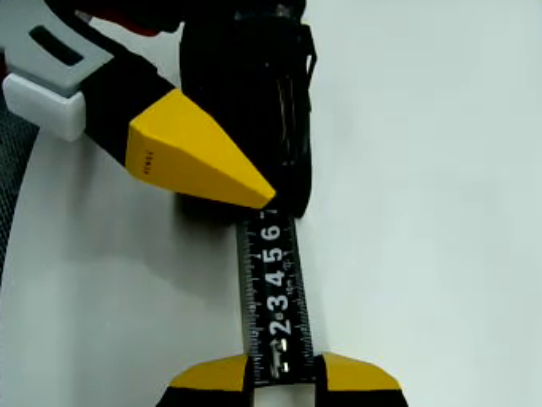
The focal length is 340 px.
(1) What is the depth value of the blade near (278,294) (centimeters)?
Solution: The estimated depth of the blade near (278,294) from the camera is 11.6 cm.
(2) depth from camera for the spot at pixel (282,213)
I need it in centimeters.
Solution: Seen from the camera, the spot at pixel (282,213) lies at a depth of 13.7 cm.
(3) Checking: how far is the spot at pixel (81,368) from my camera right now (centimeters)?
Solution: The estimated depth of the spot at pixel (81,368) from the camera is 12.8 cm.
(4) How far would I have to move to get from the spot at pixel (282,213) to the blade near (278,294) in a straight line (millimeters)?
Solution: The segment joining the spot at pixel (282,213) and the blade near (278,294) has a length of 35 mm.
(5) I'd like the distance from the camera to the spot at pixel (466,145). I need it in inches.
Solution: The spot at pixel (466,145) is at a depth of 6.1 in.
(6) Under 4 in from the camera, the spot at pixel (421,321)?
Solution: no
